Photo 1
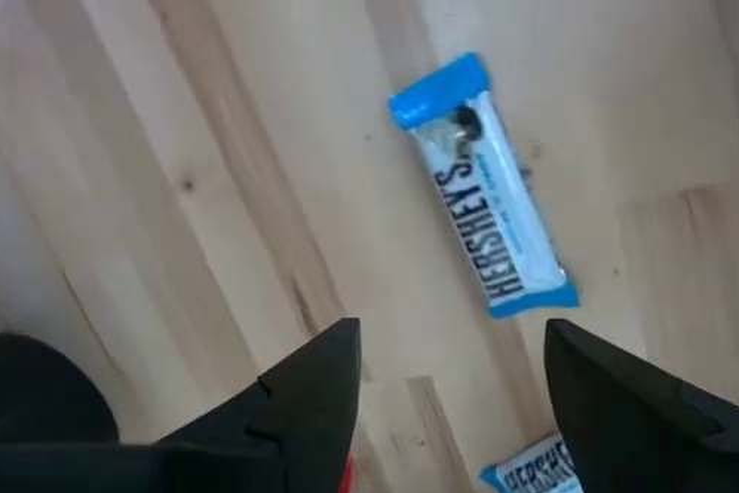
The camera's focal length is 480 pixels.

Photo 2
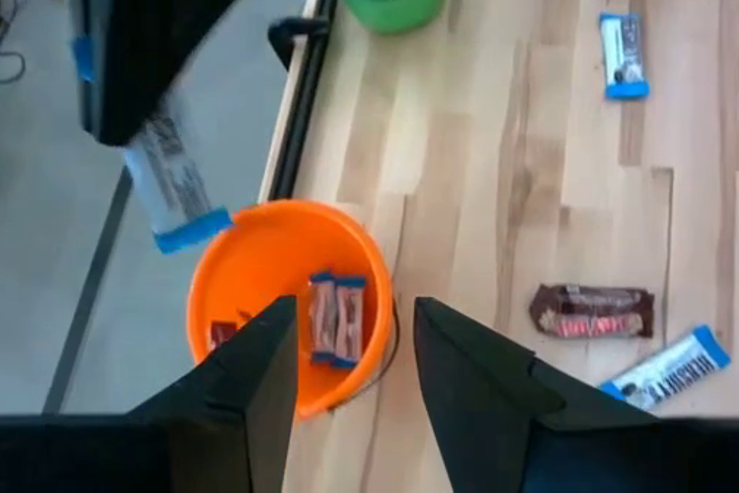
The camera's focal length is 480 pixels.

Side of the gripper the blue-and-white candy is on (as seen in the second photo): left
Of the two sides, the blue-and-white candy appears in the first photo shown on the right.
